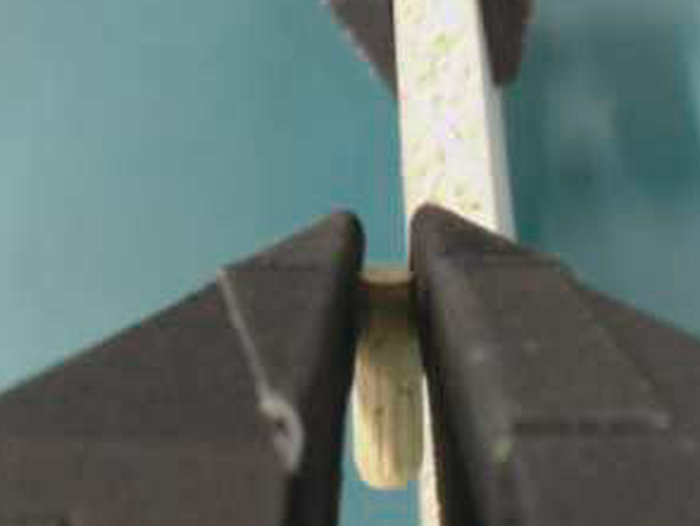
whether the spot at pixel (248, 115) is farther from the viewer than the spot at pixel (170, 441)
Answer yes or no.
yes
Which is closer: the spot at pixel (103, 20), the spot at pixel (265, 317)?
spot at pixel (265, 317)
